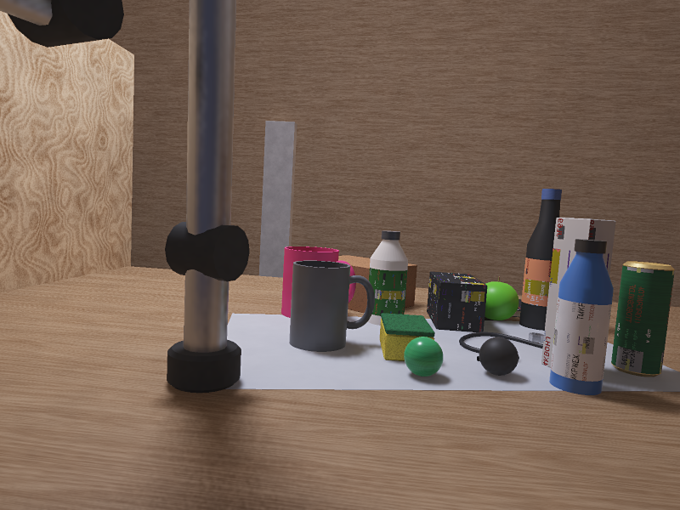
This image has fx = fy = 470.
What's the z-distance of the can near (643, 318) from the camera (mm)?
About 551 mm
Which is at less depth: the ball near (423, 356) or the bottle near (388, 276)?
The ball
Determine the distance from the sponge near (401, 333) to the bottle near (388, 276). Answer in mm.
About 178 mm
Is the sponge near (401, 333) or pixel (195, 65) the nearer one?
Pixel (195, 65)
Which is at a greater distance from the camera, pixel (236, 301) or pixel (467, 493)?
Pixel (236, 301)
